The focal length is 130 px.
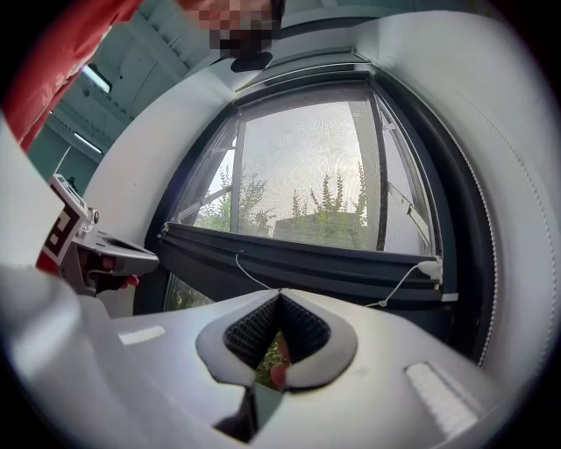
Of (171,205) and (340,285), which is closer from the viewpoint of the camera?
(340,285)

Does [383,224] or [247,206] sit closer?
[383,224]

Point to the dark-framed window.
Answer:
(459, 218)

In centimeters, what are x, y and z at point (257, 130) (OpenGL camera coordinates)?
(-11.8, 51.7, -62.9)

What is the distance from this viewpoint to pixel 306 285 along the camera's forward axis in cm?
16.2

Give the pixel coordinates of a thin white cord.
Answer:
[400,282]

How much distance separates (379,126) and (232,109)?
700 millimetres

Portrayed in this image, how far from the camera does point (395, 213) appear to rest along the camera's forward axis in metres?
0.326

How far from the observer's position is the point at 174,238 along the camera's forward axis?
1.032ft

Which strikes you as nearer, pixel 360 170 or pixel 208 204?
pixel 360 170

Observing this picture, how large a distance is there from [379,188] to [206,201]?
69.6 cm

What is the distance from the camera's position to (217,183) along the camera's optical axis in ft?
1.943

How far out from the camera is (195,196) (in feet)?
1.581

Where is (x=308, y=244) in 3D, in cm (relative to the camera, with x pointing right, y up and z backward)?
(4.0, -2.6, -18.1)

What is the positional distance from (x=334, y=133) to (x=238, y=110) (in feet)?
1.720

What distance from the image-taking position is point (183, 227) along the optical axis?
31.3cm

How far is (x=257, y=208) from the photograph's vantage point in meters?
0.631

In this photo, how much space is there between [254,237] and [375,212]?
44.6 cm

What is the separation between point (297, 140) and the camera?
0.543 m
